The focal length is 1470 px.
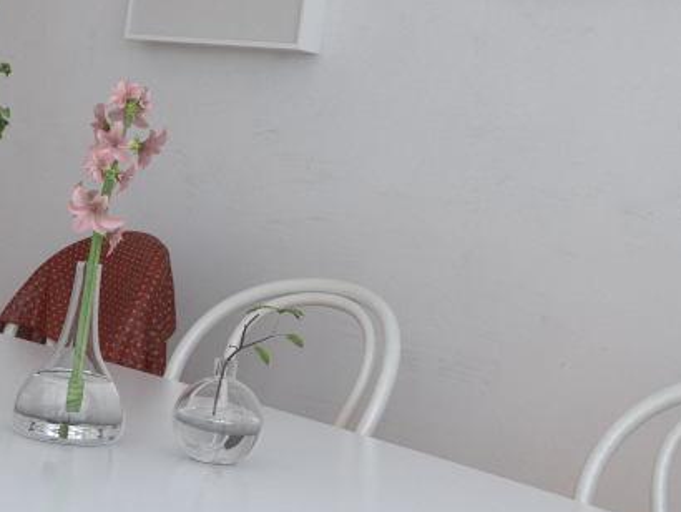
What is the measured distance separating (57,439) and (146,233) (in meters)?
1.04

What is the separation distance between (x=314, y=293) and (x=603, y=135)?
1.52 feet

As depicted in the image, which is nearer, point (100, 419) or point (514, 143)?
point (100, 419)

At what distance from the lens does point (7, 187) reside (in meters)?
2.91

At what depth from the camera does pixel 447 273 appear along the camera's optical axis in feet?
7.25

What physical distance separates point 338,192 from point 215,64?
37 centimetres

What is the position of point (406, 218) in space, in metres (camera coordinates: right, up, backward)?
(0.10, 0.06, -2.27)

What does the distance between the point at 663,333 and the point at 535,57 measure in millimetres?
446

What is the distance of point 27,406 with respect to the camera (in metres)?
1.38

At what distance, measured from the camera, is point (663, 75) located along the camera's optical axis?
1.99m

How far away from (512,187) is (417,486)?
2.67 ft

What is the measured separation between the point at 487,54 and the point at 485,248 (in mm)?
290

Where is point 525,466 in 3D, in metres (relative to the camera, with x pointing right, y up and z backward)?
(0.26, -0.30, -2.10)

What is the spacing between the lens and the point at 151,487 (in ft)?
4.10

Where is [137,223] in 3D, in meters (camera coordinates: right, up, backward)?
(-0.37, 0.06, -2.66)

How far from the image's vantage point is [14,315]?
248 cm

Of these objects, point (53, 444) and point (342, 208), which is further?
point (342, 208)

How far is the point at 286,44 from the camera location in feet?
7.80

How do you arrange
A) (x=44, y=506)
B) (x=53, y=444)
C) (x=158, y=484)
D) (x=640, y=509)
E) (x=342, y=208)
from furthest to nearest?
(x=342, y=208) > (x=640, y=509) > (x=53, y=444) > (x=158, y=484) > (x=44, y=506)

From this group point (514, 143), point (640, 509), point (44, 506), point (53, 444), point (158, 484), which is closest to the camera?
point (44, 506)

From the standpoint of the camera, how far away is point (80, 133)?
2774 mm

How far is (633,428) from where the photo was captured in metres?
1.58
